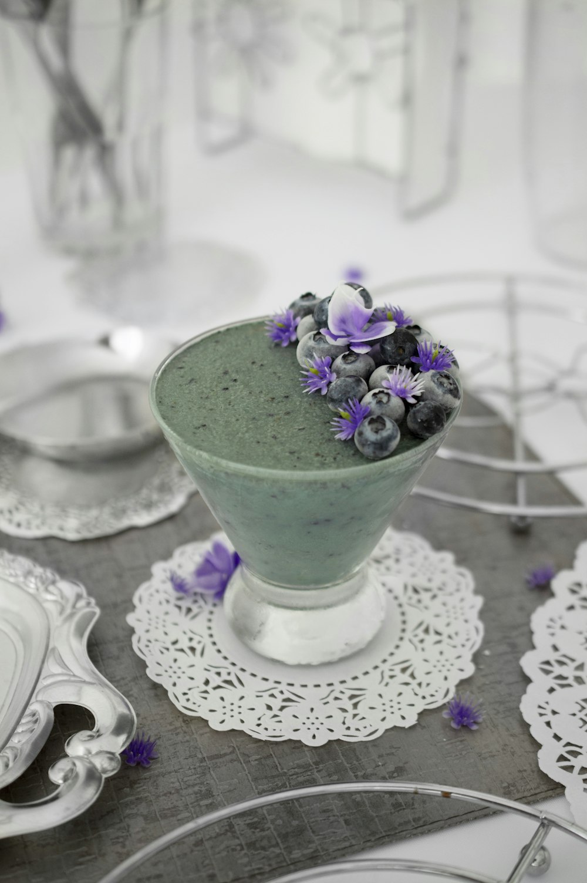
(1) What distance separates the blueberry at (316, 348) from the camera (centimetres)?
Solution: 50.3 centimeters
(2) depth from camera for the clear glass dessert cup
Measure in centimetres.
Solution: 49.6 centimeters
(3) 110 centimeters: is the green blueberry mousse farther than that from the camera?
Solution: No
(4) Looking at this photo, what's the depth of the cluster of blueberry at (370, 367) (centimetres)?
Solution: 49.6 centimeters
(5) How far away from the viewer does the white paper doily at (329, 688) sit (centimetres)?
Solution: 52.6 centimeters
(6) The dessert glass rim or the spot at (475, 602), which one's closer?
Solution: The dessert glass rim
(7) Would the spot at (199, 605) be more than 31 centimeters from the camera in this shot?
Solution: Yes
